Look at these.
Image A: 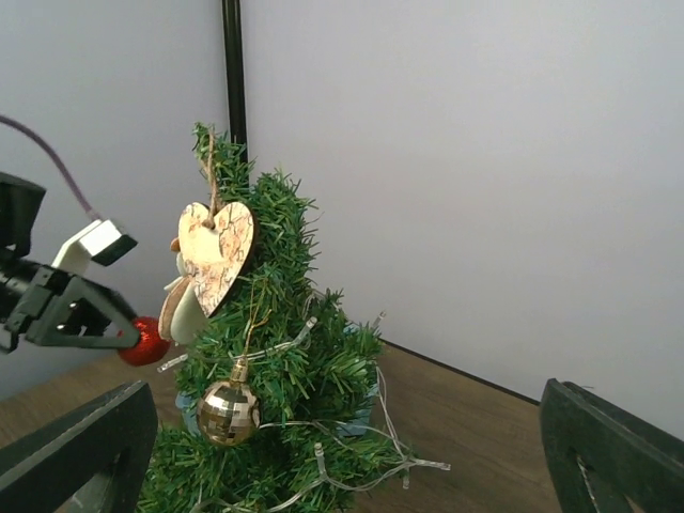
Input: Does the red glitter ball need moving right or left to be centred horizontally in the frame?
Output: Right
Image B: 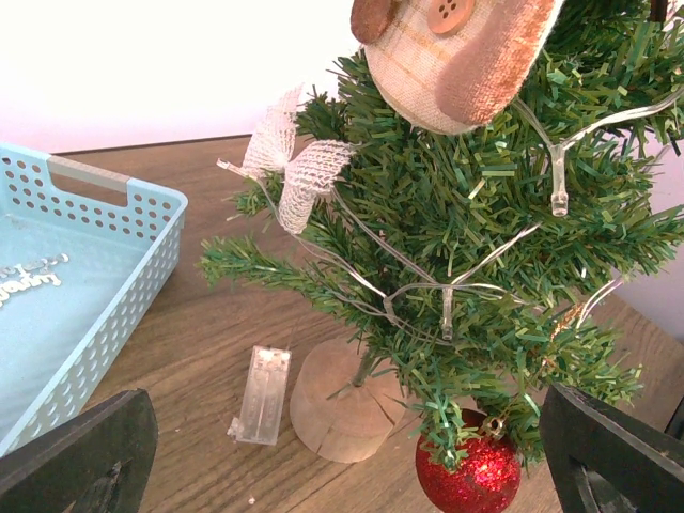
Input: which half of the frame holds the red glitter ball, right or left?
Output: Right
